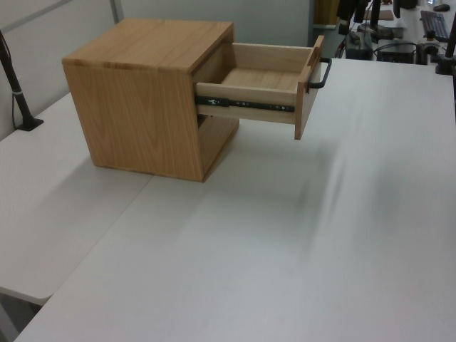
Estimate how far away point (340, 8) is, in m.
0.96
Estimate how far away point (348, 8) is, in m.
0.94
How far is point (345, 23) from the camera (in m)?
0.98
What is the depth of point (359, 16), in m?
1.06
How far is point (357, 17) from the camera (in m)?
1.06
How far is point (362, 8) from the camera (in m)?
1.04
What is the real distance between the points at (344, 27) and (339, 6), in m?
0.05
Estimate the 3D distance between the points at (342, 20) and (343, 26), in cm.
1.5
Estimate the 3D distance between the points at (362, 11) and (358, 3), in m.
0.09
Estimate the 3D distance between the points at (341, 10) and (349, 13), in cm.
2.7
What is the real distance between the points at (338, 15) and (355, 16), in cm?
12.2
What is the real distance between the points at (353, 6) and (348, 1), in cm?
3.5
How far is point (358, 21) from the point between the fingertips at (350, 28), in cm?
4.4
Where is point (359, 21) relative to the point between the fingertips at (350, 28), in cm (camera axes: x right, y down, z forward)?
2.7, -2.5, 2.3
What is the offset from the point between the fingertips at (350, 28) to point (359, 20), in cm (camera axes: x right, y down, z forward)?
2.7, -2.6, 2.2
